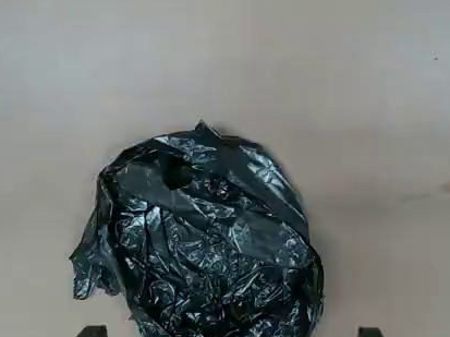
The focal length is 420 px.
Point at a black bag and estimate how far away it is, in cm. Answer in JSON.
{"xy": [208, 300], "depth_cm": 64.1}
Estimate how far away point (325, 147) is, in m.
0.604
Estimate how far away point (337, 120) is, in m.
0.596
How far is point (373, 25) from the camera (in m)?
0.567
